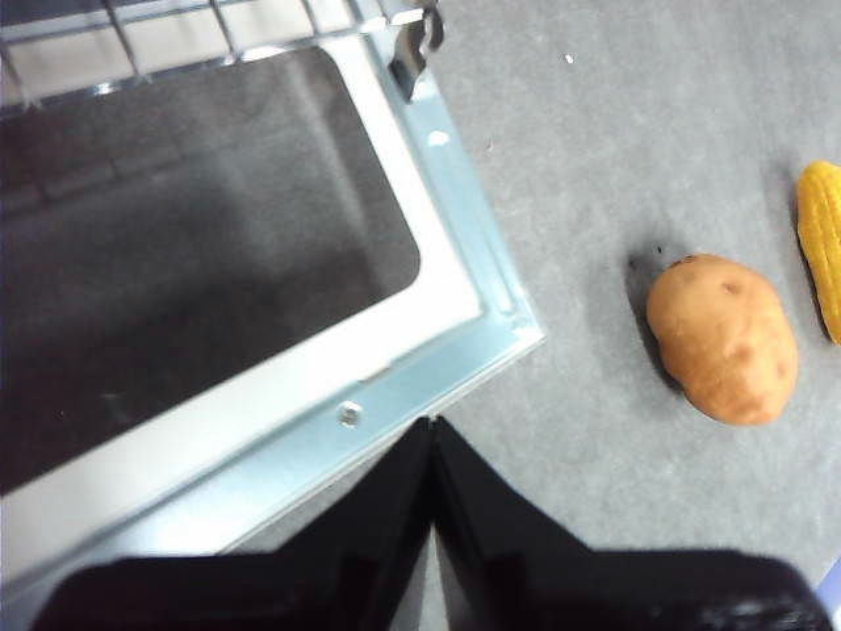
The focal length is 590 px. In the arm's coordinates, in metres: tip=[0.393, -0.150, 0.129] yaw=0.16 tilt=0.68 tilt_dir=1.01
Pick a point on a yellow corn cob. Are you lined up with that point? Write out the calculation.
Yellow corn cob: at (821, 242)
Going straight down, the gripper lands at: (326, 440)
Offset right in the image ≈ 0.350 m
Offset up in the image ≈ 0.115 m
Image right, in the arm's axes = (cos(yaw), sin(yaw)) = (cos(0.16), sin(0.16)) = (0.987, 0.159)
Image up, in the arm's axes = (-sin(yaw), cos(yaw)) = (-0.159, 0.987)
Move = offset right × image right + offset up × image up = 0.350 × (0.987, 0.159) + 0.115 × (-0.159, 0.987) = (0.327, 0.169) m
Target = tip + move = (0.393, -0.150) + (0.327, 0.169) = (0.720, 0.019) m
Distance to move = √(0.327² + 0.169²) = 0.368 m
Lined up (within 0.02 m)? 0.368 ≥ 0.02, so no
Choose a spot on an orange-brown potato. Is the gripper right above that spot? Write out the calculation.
Orange-brown potato: at (723, 339)
Going straight down, the gripper lands at: (326, 440)
Offset right in the image ≈ 0.200 m
Offset up in the image ≈ 0.041 m
Image right, in the arm's axes = (cos(yaw), sin(yaw)) = (cos(0.16), sin(0.16)) = (0.987, 0.159)
Image up, in the arm's axes = (-sin(yaw), cos(yaw)) = (-0.159, 0.987)
Move = offset right × image right + offset up × image up = 0.200 × (0.987, 0.159) + 0.041 × (-0.159, 0.987) = (0.191, 0.072) m
Target = tip + move = (0.393, -0.150) + (0.191, 0.072) = (0.584, -0.078) m
Distance to move = √(0.191² + 0.072²) = 0.204 m
Lined up (within 0.02 m)? 0.204 ≥ 0.02, so no
